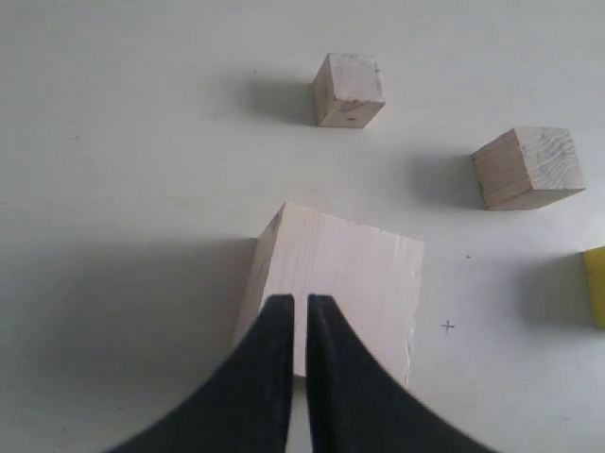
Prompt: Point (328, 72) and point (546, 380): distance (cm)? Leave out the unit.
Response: 27.0

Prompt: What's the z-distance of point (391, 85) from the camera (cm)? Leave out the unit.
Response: 38.6

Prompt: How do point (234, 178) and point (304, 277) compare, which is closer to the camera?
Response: point (304, 277)

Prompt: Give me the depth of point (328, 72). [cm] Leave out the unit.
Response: 32.9

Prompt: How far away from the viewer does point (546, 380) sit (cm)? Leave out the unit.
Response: 33.7

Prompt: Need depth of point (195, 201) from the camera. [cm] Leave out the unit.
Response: 31.0

